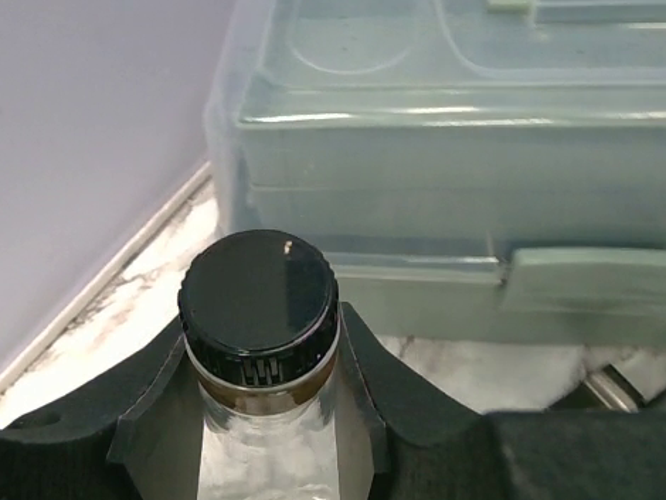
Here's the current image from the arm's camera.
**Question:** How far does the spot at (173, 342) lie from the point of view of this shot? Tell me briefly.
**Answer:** That's 4.4 in.

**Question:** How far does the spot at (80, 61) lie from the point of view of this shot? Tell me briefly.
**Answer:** That's 14.9 in.

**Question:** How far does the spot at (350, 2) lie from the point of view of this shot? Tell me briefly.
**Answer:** That's 11.9 in.

